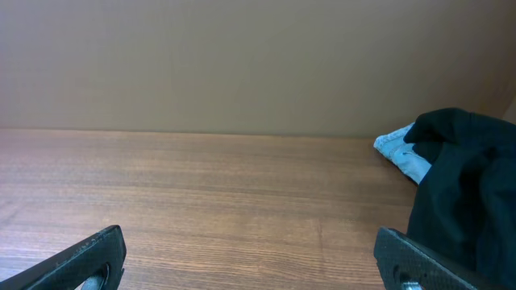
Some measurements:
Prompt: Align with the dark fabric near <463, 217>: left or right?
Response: right

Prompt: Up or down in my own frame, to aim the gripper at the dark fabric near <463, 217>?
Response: down

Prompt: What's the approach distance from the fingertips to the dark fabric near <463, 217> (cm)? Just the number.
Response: 13.5

